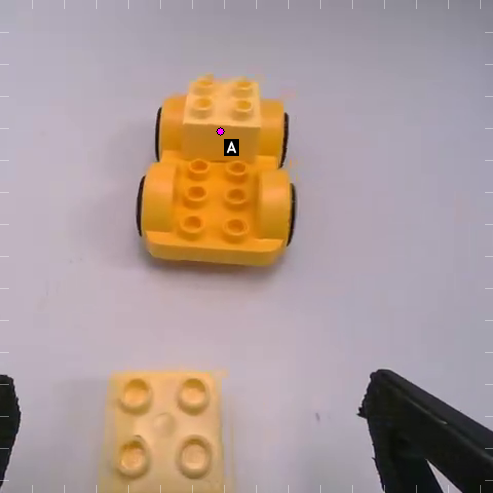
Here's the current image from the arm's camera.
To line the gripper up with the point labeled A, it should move 1.2 centimetres to the right and 4.4 centimetres up.
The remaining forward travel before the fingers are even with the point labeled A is 9.8 centimetres.
